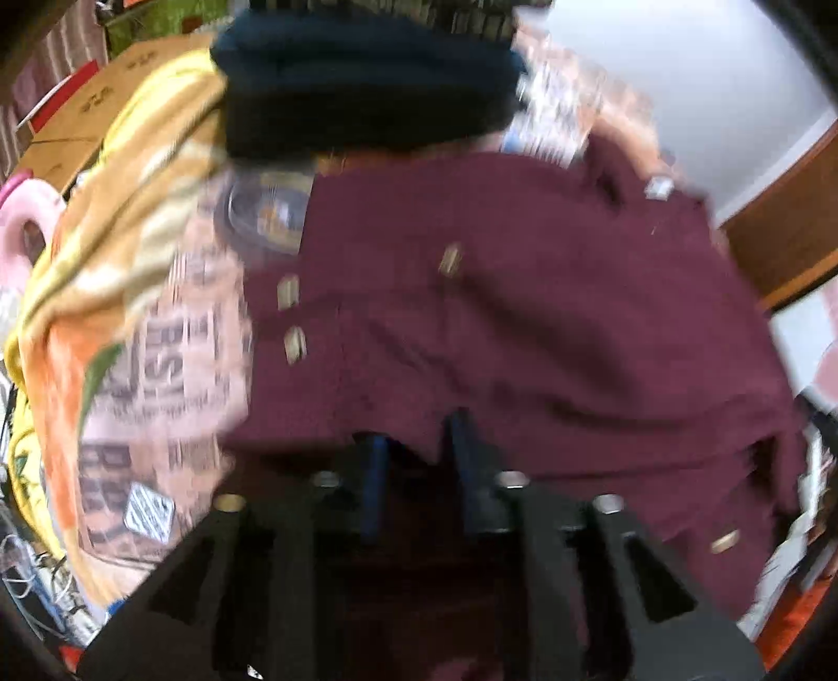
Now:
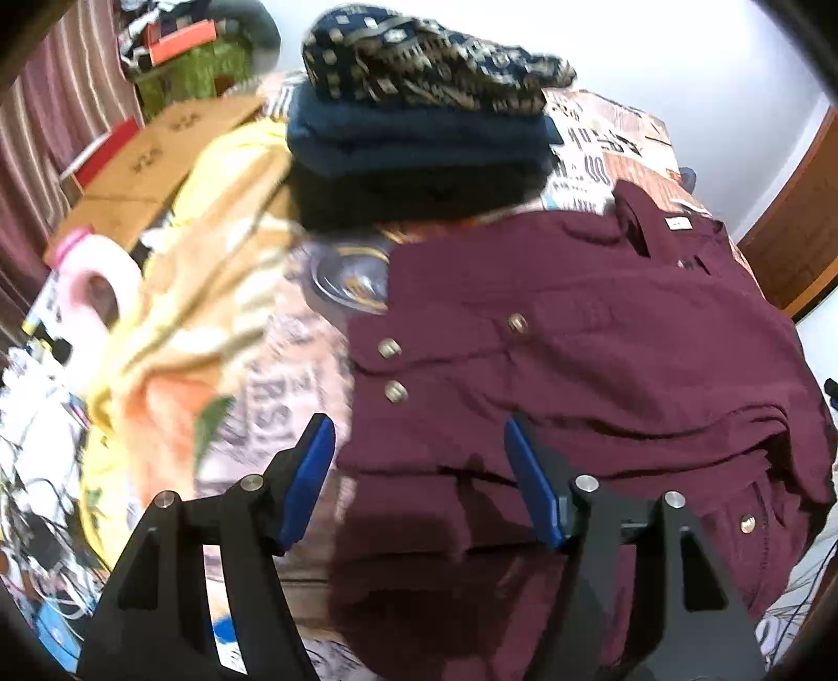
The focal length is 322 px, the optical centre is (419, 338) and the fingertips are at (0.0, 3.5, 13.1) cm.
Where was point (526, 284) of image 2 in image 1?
[468, 221]
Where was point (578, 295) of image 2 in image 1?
[530, 238]
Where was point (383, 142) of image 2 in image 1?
[319, 57]
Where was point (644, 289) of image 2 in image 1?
[611, 246]
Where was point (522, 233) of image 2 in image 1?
[473, 170]
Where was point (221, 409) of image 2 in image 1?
[110, 358]
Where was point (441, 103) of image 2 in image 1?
[388, 17]
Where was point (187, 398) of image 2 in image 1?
[82, 345]
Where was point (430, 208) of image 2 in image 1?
[370, 134]
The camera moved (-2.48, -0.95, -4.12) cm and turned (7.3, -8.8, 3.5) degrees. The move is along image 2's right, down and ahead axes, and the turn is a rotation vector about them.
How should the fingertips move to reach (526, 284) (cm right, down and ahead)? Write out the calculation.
Same point in image 1: (468, 221)
Lens distortion: too large to triangulate
Estimated depth ≈ 22.2 cm
Right of the camera ≈ 7.7 cm
Down from the camera ≈ -3.9 cm
Offset = (right, down, depth) - fingertips = (7.7, -3.9, 22.2) - (0.0, 3.5, 13.1) = (7.7, -7.4, 9.1) cm
If I closed now, would that point be between the fingertips? no
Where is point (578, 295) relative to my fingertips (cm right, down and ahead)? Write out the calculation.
Same point in image 1: (530, 238)
Lens distortion: too large to triangulate
Estimated depth ≈ 20.8 cm
Right of the camera ≈ 11.3 cm
Down from the camera ≈ -3.0 cm
Offset = (right, down, depth) - fingertips = (11.3, -3.0, 20.8) - (0.0, 3.5, 13.1) = (11.3, -6.5, 7.7) cm
If I closed now, would that point be between the fingertips? no
